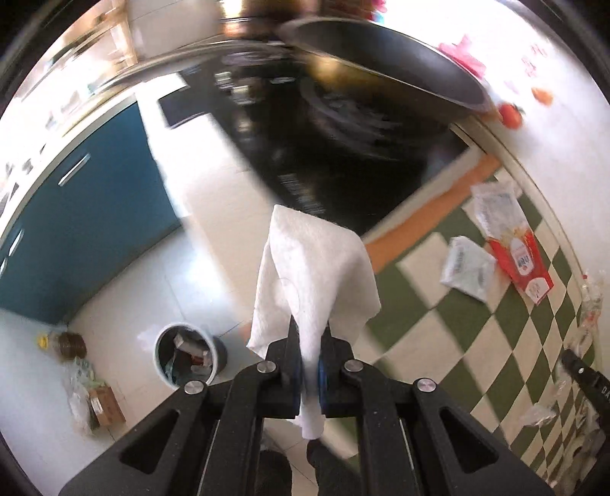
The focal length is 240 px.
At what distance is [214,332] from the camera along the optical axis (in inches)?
36.03

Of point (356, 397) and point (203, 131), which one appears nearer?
point (356, 397)

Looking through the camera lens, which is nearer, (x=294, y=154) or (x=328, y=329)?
(x=328, y=329)

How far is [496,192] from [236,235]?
43.6 centimetres

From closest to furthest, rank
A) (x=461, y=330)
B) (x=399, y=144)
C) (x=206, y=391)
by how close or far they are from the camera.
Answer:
1. (x=206, y=391)
2. (x=461, y=330)
3. (x=399, y=144)

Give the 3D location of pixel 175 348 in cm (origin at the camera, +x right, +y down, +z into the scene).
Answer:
(-48.1, 32.8, 72.2)

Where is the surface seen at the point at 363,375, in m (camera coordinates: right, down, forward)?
(0.020, 0.039, 0.069)

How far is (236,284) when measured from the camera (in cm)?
23.4

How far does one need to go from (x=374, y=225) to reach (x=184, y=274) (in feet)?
3.225

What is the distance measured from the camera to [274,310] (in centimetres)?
12.4

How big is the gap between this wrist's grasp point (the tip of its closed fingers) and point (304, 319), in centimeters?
2.8

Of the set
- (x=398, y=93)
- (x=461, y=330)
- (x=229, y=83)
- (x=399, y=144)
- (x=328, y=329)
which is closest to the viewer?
(x=328, y=329)

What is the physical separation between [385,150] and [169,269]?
1068 millimetres

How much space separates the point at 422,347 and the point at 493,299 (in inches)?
5.56

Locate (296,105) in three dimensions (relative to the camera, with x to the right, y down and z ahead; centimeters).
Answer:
(-1.4, -26.4, 32.9)

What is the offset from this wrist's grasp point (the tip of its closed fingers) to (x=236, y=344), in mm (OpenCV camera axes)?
(-288, 321, 775)

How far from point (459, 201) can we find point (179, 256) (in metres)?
1.124

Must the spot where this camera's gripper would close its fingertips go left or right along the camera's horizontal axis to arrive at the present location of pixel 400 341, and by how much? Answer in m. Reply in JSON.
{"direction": "right", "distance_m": 0.103}

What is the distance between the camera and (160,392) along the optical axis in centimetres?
79.3

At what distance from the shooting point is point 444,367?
0.209 meters

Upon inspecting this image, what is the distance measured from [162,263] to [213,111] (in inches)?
36.01

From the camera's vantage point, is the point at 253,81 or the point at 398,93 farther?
the point at 253,81

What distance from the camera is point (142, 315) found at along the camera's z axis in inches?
35.73

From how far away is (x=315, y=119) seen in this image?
316 millimetres

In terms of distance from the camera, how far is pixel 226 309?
3.126 ft

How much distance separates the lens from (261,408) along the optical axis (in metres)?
0.061

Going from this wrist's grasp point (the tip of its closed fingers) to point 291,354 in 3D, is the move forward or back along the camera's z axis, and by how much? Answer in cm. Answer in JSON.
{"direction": "back", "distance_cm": 4.4}
